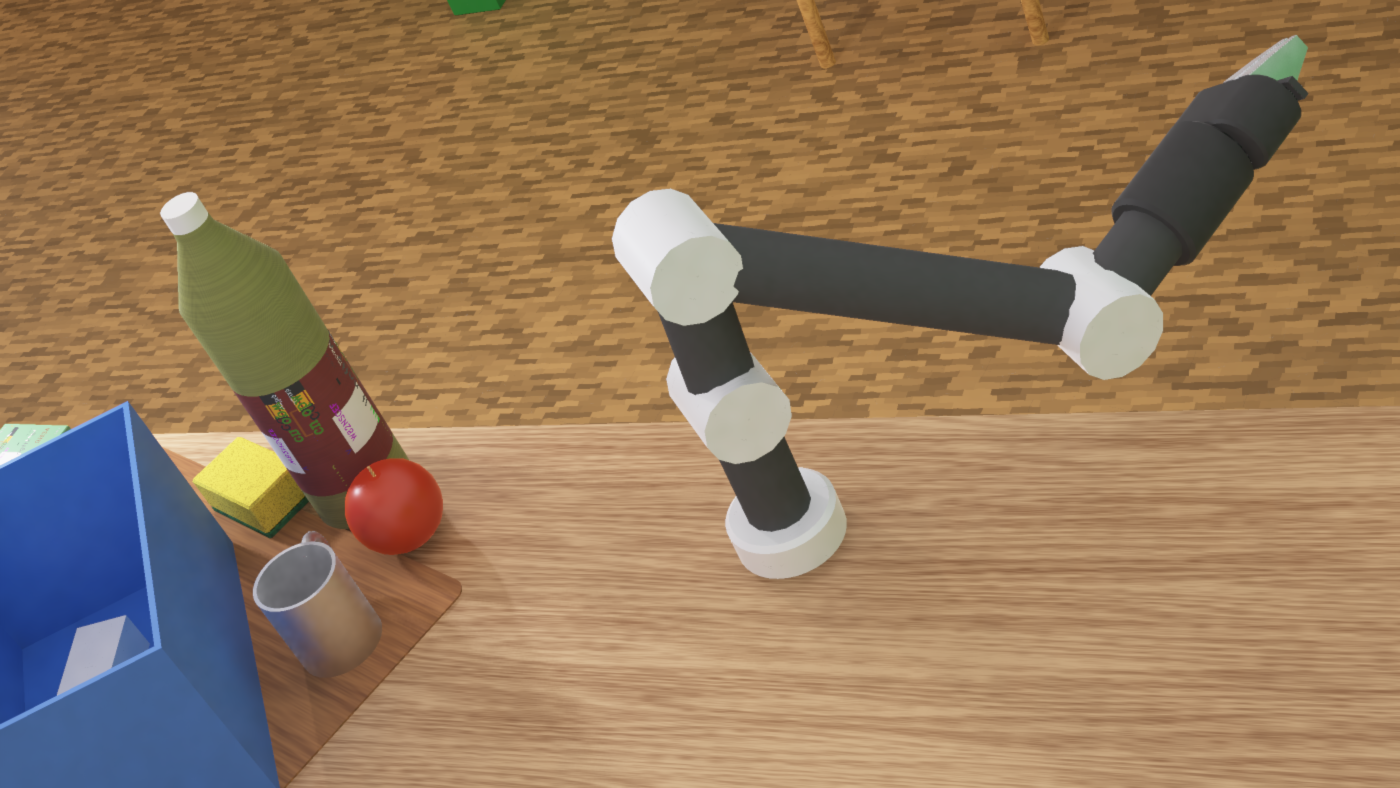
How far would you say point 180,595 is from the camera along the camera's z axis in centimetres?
138.9

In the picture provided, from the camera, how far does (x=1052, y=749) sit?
1191 millimetres

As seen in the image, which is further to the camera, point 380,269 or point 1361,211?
point 380,269

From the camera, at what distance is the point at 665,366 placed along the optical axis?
2885 millimetres

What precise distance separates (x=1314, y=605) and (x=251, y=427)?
7.349ft

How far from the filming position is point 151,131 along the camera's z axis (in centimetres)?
405.3

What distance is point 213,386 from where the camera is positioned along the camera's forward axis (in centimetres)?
326.7

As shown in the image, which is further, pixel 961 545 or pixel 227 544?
pixel 227 544

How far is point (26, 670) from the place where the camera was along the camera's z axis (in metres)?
1.588

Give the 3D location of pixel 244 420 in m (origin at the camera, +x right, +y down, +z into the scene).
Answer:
(-0.750, 0.044, 3.162)

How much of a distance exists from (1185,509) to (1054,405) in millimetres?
1259

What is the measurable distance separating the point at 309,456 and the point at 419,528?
11.0 cm

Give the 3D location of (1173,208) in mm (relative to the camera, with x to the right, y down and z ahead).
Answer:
(311, -122, 1263)

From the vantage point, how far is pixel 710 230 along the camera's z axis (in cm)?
120.3

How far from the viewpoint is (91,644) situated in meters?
1.523

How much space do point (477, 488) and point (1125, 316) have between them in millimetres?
575

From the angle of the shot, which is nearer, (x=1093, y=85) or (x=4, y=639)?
(x=4, y=639)
